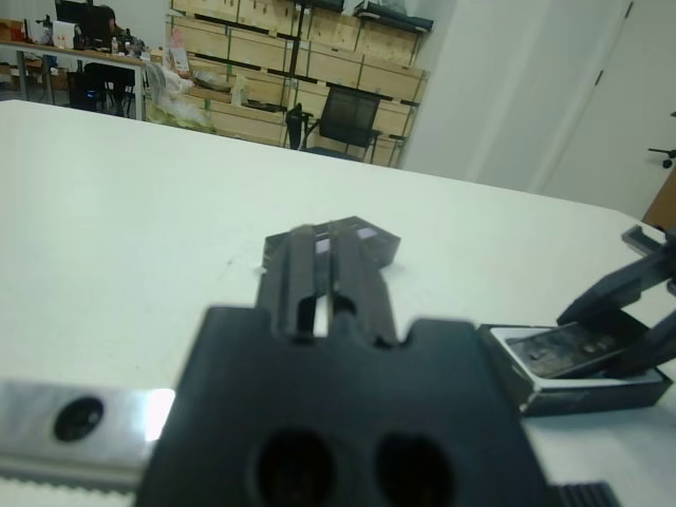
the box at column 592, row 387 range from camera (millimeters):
158
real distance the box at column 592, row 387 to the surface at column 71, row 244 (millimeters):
328
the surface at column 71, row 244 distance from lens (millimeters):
216
